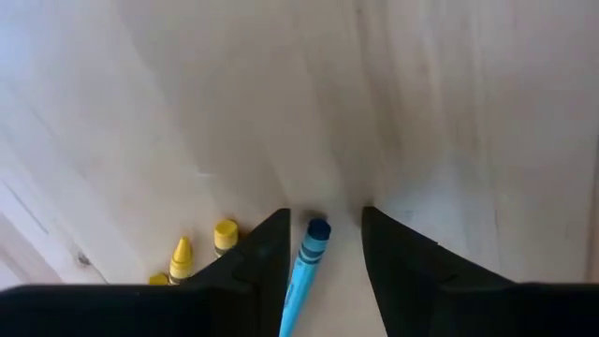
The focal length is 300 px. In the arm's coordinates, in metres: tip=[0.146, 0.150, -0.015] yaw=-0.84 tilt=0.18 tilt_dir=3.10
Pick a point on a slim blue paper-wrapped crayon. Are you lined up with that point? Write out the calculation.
Slim blue paper-wrapped crayon: at (308, 267)
Where the gripper would land: (329, 223)
Error right in the picture: about -0.007 m
Error up in the picture: about -0.014 m
Picture right, in the arm's axes = (cos(yaw), sin(yaw)) = (cos(-0.84), sin(-0.84)) = (0.667, -0.745)
Picture up, in the arm's axes = (-sin(yaw), cos(yaw)) = (0.745, 0.667)
Move = error right * picture right + error up * picture up = -0.007 * (0.667, -0.745) + (-0.014) * (0.745, 0.667) = (-0.015, -0.004) m
Target = tip + move = (0.146, 0.150) + (-0.015, -0.004) = (0.131, 0.146) m
Length of the move = sqrt((-0.015)^2 + (-0.004)^2) = 0.016 m
Lined up (within 0.02 m)? 0.016 < 0.02, so yes
